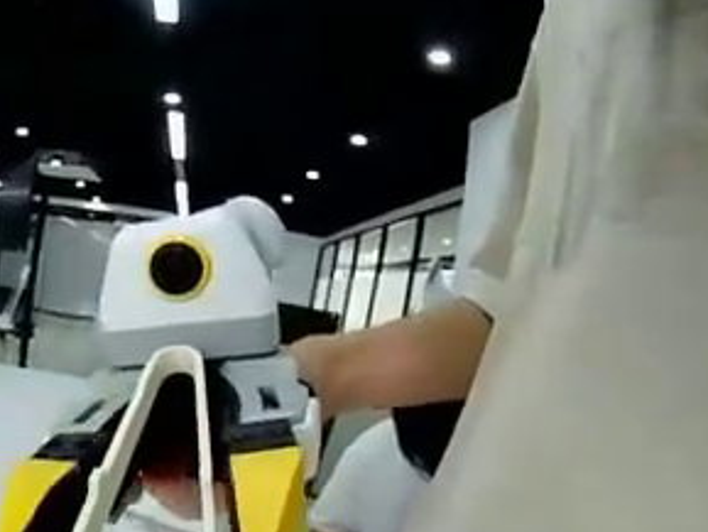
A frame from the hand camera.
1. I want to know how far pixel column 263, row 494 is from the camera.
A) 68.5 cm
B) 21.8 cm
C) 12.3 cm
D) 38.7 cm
C
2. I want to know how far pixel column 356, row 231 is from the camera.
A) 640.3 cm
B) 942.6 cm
A
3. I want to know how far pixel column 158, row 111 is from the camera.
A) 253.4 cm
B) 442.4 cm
B
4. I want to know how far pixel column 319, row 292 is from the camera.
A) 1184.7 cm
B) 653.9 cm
B
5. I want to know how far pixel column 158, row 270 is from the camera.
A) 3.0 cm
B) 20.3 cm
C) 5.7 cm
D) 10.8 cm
B
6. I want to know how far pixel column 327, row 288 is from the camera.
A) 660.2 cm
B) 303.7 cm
A
